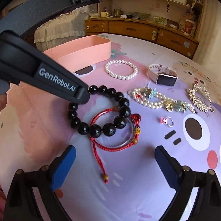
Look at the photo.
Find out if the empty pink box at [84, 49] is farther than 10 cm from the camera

yes

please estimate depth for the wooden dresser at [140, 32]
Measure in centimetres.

Depth: 70 cm.

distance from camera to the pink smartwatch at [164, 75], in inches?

The depth is 6 in.

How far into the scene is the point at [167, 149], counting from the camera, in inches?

The point at [167, 149] sits about 4 in away.

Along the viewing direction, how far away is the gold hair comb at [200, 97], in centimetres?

Roughly 16 cm.

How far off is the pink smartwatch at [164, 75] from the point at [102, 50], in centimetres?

The distance is about 15 cm.

